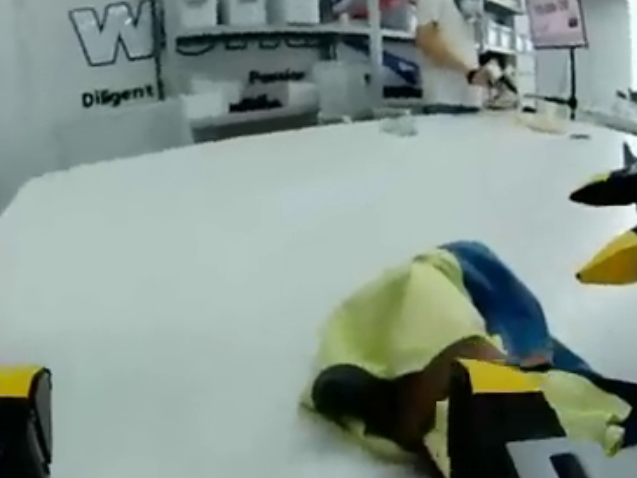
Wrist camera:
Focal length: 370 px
How far away from the viewer does the spot at pixel (377, 112) sit? about 2.46 metres
Say the depth of the spot at pixel (489, 112). about 1.66 metres
Can you tell how far the spot at pixel (522, 44) is from the camera? about 3.72 metres
If I drew a straight line from the spot at pixel (7, 140) to the spot at pixel (164, 238), how long would it be? about 2.23 metres
Distance, the spot at pixel (376, 321) to the spot at pixel (489, 112)? about 1.78 metres
The spot at pixel (105, 412) and the spot at pixel (164, 238): which is further from the camera? the spot at pixel (164, 238)
Determine whether the spot at pixel (376, 321) is positioned farther from the camera than the spot at pixel (7, 140). no
Not the pixel distance, the real one: how far is the spot at pixel (377, 112) from the spot at pixel (105, 412)? about 2.53 metres
